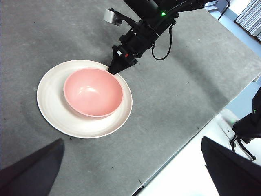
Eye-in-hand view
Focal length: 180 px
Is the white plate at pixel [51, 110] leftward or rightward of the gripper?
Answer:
Left
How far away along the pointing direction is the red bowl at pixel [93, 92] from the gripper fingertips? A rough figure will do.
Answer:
~31 centimeters
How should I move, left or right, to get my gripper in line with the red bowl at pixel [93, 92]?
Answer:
Left
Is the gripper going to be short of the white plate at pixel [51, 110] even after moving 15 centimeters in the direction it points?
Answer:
Yep
